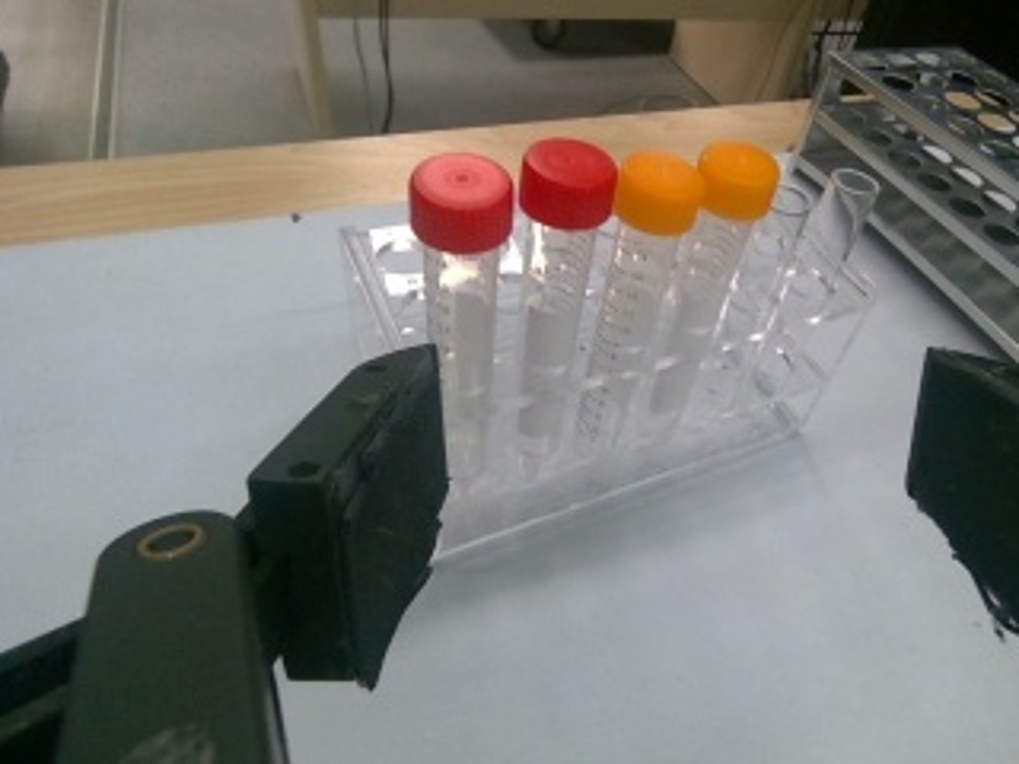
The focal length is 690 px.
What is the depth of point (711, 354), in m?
0.208
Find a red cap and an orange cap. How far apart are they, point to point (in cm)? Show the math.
Red cap: pixel (460, 192), depth: about 13.5 cm
Orange cap: pixel (657, 198), depth: about 15.8 cm
Offset in the image plane: about 4.0 cm
Depth offset = 15.8 - 13.5 = 2.3 cm
Total distance = sqrt(offset in the image plane^2 + depth offset^2) = sqrt(4.0^2 + 2.3^2) = 4.6 cm
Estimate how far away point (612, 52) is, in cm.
228.9
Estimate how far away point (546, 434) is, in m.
0.210
